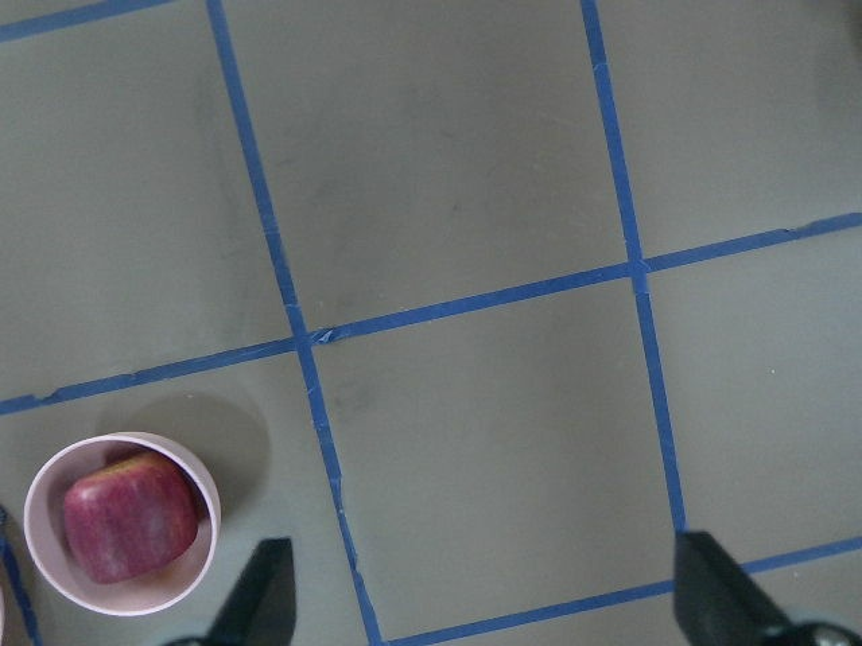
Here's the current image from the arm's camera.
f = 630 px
TCP lateral offset to the apple: 196 mm to the left.
in-plane offset from the gripper's centerline to the bowl seen at x=148, y=592: 199 mm to the left and 141 mm down.
TCP to the bowl seen at x=148, y=592 along tool axis: 229 mm.
the apple approach depth from the fingertips: 205 mm.
